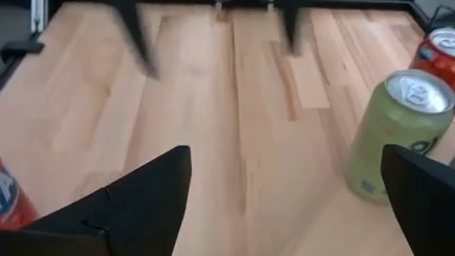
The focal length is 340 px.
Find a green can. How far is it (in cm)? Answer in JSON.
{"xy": [409, 113], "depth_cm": 26.3}
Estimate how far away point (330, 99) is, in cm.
51.9
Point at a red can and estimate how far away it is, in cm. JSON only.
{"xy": [451, 54], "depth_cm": 32.3}
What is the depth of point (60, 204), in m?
0.35
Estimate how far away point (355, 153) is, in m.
0.32
